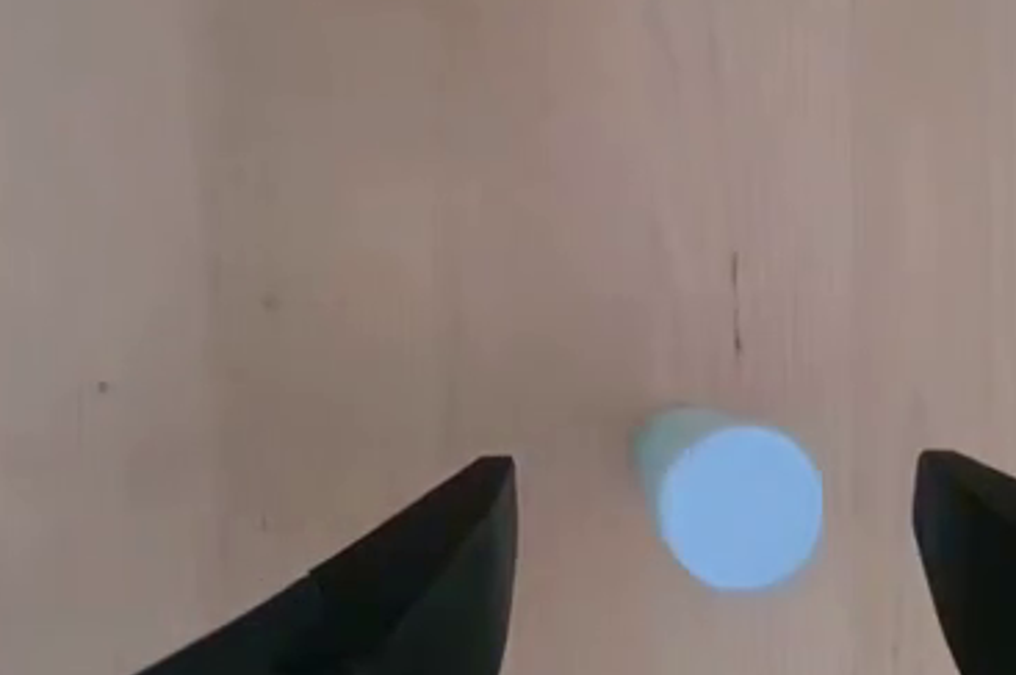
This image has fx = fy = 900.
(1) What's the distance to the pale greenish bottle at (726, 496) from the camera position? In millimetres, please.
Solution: 144 mm.
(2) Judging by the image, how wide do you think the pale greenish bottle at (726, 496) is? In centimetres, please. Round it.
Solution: 3 cm.
